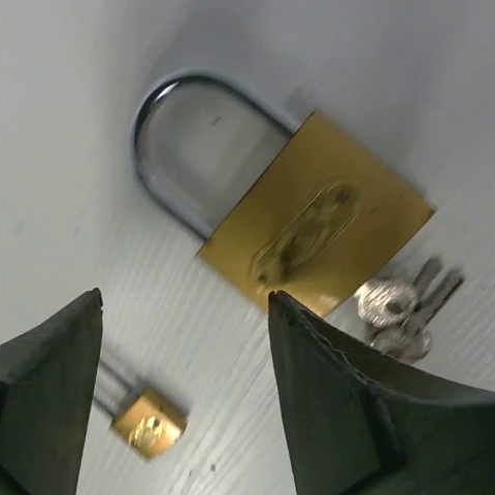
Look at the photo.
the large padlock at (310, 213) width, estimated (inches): 2.5
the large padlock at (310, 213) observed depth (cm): 14.5
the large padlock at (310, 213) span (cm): 10.2
